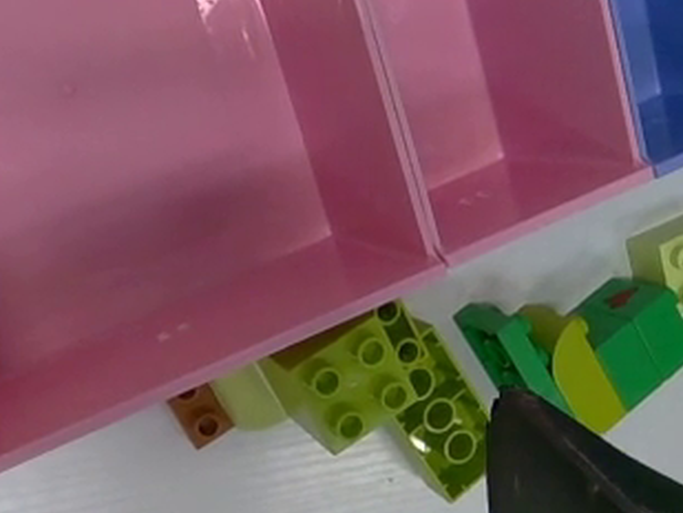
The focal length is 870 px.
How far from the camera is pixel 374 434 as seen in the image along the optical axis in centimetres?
33.6

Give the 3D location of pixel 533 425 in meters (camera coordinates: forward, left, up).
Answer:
(0.125, -0.027, -0.024)

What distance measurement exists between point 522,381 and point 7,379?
0.604ft

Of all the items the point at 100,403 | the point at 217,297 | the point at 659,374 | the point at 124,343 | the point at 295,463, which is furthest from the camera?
the point at 659,374

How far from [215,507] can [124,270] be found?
0.314ft

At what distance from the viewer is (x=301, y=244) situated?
31.3cm

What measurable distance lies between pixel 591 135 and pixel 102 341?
171 mm

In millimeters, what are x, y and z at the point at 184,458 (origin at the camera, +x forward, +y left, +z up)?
(307, 57, -73)

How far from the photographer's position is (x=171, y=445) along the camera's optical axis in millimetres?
304

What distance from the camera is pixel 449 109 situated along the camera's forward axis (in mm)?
329

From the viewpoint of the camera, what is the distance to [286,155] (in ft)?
1.003

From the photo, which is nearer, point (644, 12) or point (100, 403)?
point (100, 403)

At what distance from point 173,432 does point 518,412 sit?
196mm

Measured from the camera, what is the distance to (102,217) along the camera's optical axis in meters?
0.283

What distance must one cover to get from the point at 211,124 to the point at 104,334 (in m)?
0.079

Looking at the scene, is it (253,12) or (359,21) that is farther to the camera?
(253,12)

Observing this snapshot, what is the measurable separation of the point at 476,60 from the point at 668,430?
18.6 centimetres

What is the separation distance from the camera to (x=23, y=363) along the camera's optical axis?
27.6 cm

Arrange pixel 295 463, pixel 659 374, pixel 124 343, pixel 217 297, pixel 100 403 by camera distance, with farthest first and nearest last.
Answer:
pixel 659 374 > pixel 295 463 > pixel 217 297 > pixel 124 343 > pixel 100 403

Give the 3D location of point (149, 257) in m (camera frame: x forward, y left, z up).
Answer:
(0.290, 0.065, 0.000)

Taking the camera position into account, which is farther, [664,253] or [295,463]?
[664,253]

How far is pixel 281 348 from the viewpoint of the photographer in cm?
23.5

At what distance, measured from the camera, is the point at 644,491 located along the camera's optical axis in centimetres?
10.0
